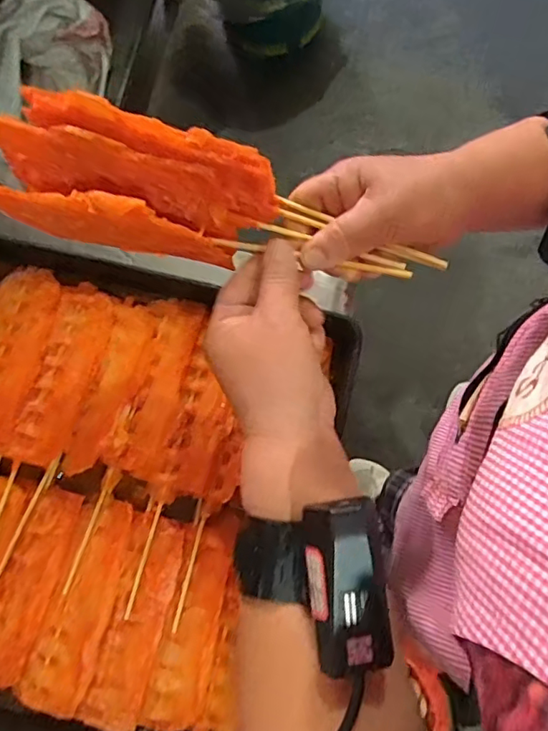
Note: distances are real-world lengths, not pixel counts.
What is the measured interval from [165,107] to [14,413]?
1.259m

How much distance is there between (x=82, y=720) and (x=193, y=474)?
21.3 cm

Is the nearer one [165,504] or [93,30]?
[165,504]

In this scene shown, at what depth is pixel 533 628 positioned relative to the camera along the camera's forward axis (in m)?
0.201

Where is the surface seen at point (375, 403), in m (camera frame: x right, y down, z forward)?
(0.234, 0.084, 1.274)

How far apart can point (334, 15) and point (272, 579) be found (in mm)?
1499

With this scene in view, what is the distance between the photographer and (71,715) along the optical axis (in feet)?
1.695

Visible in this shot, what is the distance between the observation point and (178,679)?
0.522 meters

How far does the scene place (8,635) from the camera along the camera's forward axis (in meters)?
0.530

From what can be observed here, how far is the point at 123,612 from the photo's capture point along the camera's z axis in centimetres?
52.6

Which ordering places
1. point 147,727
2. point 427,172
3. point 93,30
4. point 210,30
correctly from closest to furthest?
point 427,172 < point 147,727 < point 93,30 < point 210,30

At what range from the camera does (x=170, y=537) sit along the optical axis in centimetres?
53.6

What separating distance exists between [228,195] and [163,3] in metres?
1.352

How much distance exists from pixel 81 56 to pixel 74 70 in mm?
34

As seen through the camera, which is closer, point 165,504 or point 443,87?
point 165,504

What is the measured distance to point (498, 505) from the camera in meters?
0.239

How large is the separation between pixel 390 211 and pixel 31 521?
43.9 cm

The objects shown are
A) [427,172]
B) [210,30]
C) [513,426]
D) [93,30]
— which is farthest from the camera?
[210,30]

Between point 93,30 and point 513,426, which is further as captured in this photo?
point 93,30

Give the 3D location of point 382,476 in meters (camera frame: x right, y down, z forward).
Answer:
(0.237, 0.232, 1.209)

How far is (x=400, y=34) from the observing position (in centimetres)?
144.4

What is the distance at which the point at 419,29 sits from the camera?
1.463 m

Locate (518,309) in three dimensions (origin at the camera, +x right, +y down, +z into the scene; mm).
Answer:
(551, -126, 1201)
